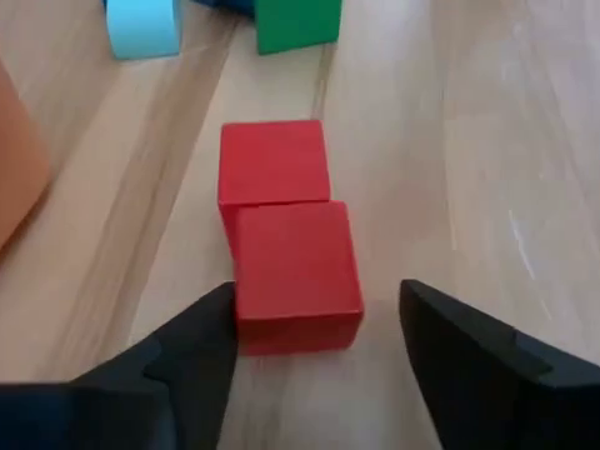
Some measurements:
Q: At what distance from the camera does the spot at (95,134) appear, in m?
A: 0.156 metres
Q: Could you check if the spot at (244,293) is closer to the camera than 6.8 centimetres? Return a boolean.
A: false
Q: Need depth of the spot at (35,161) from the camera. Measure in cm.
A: 12.9 centimetres
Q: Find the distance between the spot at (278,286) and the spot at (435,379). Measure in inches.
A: 1.5 inches
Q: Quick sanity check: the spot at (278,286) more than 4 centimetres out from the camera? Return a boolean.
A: true
